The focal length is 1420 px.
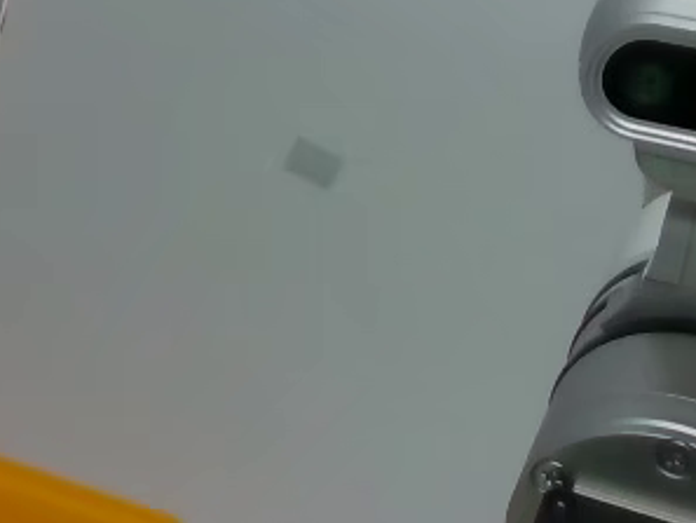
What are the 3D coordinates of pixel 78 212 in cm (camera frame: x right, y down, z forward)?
(-15.5, -2.8, 81.5)

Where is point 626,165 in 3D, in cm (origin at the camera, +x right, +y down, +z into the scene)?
(15.1, -5.3, 79.6)

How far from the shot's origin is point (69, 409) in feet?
2.72

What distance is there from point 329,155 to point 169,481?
21.1cm

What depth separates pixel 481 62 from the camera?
0.79 metres

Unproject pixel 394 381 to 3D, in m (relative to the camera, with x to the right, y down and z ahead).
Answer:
(0.026, 0.067, 0.815)

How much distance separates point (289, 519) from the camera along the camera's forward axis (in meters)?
0.83

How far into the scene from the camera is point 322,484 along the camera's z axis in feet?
2.71

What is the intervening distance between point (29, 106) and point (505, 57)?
0.27 meters

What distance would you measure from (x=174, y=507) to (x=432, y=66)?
0.962 ft

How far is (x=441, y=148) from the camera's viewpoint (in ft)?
2.62

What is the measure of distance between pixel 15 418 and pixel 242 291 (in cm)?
15.6

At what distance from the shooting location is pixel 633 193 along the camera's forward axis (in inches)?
31.37

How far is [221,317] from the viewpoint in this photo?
2.681 ft

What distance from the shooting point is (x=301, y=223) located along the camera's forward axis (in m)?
0.81

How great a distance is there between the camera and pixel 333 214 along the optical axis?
31.71 inches

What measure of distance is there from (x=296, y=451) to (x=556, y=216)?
0.647ft
